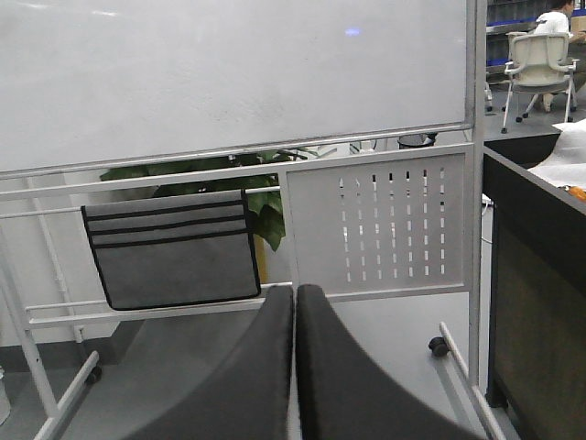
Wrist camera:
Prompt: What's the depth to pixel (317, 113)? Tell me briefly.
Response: 1.021 m.

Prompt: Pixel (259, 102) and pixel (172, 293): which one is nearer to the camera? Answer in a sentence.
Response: It's pixel (259, 102).

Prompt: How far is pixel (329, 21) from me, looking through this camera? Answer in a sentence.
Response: The camera is 0.958 m from pixel (329, 21).

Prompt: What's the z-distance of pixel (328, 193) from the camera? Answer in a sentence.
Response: The camera is 1.081 m from pixel (328, 193).

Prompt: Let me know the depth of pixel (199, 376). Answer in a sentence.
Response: The camera is 1.572 m from pixel (199, 376).

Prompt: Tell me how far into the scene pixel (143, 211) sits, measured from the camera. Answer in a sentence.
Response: I'd say 1.092 m.

